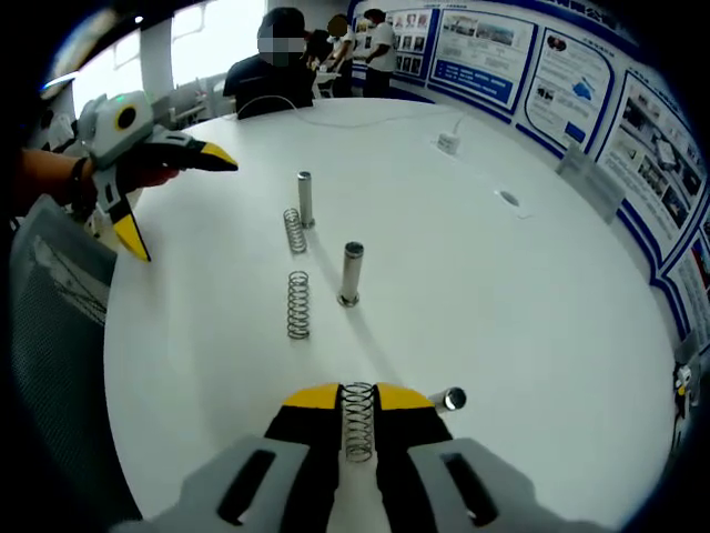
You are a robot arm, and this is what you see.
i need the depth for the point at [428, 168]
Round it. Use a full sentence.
The camera is separated from the point at [428, 168] by 35 centimeters.

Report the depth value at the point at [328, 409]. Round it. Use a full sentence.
Judging by eye, the point at [328, 409] is 8 centimeters from the camera.

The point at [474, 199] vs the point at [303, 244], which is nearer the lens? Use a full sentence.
When the point at [474, 199] and the point at [303, 244] are compared by distance to the camera, the closer is the point at [303, 244].

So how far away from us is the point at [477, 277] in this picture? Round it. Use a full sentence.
The camera sees the point at [477, 277] at a depth of 21 centimeters.

